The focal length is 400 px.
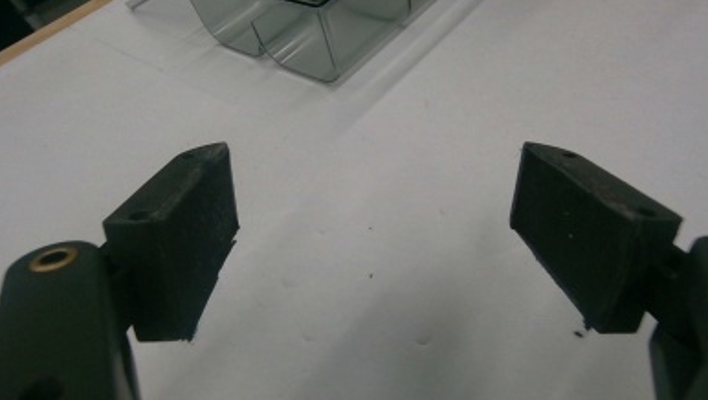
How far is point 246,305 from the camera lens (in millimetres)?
141

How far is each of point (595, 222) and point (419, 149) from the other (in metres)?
0.096

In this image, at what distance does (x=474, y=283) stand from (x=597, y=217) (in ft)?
0.188

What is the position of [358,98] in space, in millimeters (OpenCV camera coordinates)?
(2, -51, 197)

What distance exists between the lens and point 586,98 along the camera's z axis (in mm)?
167

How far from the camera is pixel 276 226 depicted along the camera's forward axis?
159 millimetres

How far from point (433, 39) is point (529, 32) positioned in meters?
0.048

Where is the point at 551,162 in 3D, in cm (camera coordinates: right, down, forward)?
(4.5, -0.9, 9.1)

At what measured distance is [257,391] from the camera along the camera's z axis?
4.81 inches

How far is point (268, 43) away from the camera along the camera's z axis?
0.218m

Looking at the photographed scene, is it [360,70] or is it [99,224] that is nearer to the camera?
[99,224]

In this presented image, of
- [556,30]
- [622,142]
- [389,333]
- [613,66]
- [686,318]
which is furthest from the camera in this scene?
[556,30]

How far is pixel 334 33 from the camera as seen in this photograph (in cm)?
18.4

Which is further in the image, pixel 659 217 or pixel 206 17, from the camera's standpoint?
pixel 206 17

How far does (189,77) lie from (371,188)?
15.2 cm

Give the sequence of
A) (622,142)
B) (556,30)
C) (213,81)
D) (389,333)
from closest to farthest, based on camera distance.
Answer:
(389,333)
(622,142)
(556,30)
(213,81)

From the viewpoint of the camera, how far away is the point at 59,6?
4.359 ft

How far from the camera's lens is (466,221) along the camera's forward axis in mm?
143

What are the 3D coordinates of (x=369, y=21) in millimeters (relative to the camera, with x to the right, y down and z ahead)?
(8, -90, 198)

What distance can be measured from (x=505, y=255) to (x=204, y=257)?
9.5cm

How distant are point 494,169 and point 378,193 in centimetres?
4.6

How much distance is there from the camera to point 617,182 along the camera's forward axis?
8.2 cm

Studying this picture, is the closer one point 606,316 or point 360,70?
point 606,316
